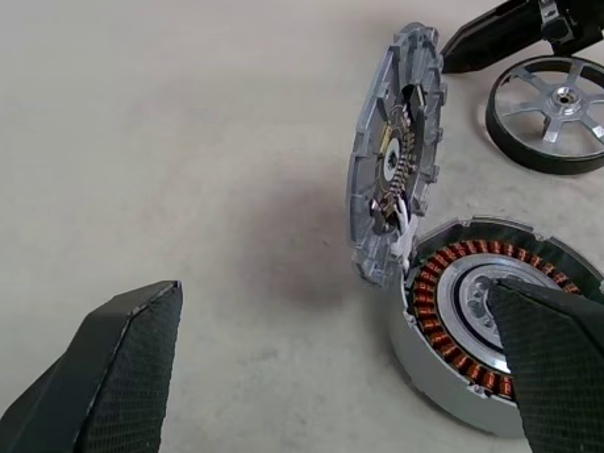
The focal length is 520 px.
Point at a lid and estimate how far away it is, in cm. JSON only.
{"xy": [392, 169], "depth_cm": 16.8}
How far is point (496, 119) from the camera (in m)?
0.273
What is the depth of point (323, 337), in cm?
20.2
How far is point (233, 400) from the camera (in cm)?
18.3
